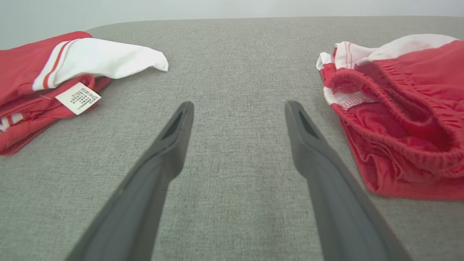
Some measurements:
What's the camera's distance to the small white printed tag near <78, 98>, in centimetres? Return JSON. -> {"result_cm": 22.0}
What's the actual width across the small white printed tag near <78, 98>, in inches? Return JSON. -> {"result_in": 1.1}
